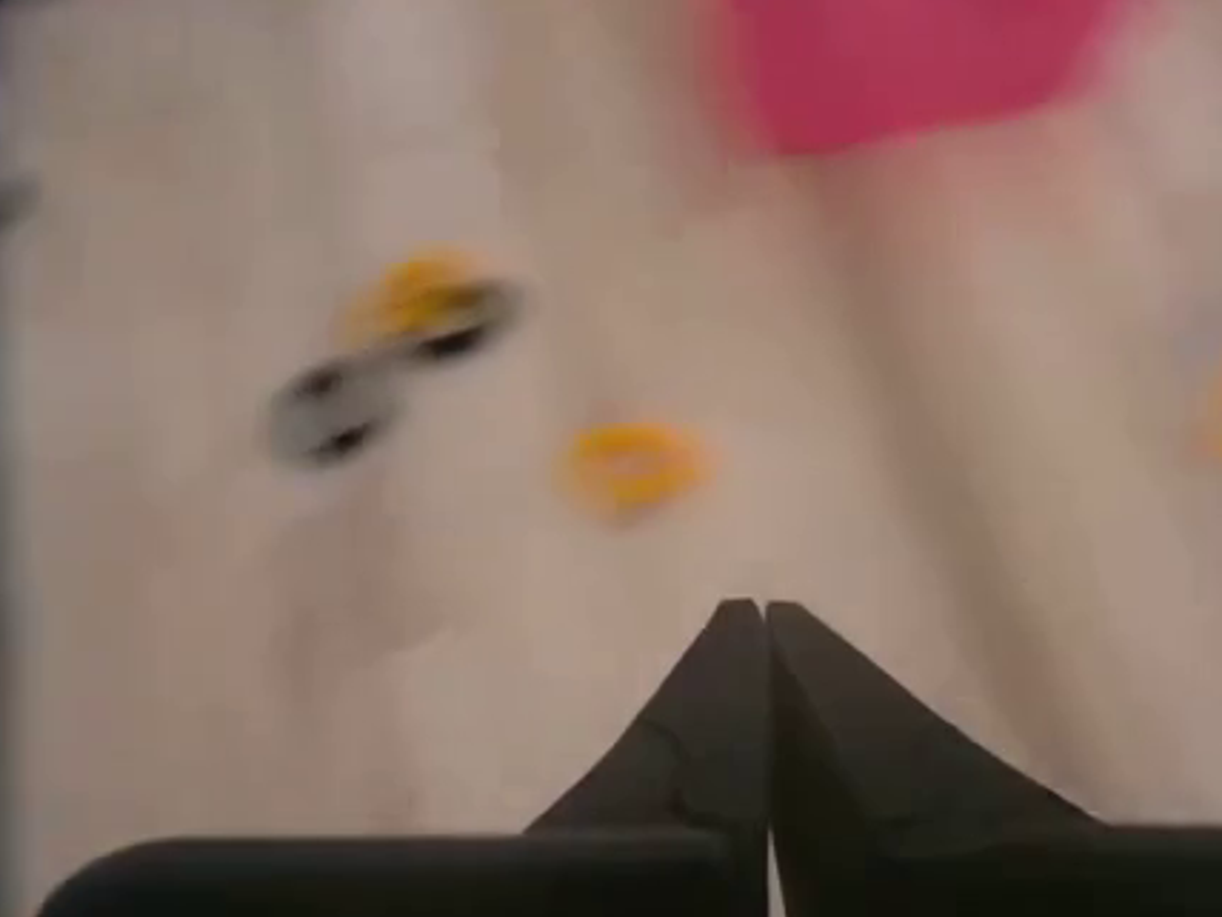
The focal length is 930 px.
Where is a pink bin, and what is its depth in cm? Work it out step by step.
Pixel: (883, 49)
Edge pixels: (732, 58), (1083, 58)
Apparent size = 1083 - 732 = 351 px
Real size: about 16.8 cm
Depth = focal length * real size / apparent size = 930 * 16.8 / 351 = 44.5 cm
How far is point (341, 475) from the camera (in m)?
0.45
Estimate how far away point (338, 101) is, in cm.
51.3
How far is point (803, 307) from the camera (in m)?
0.43
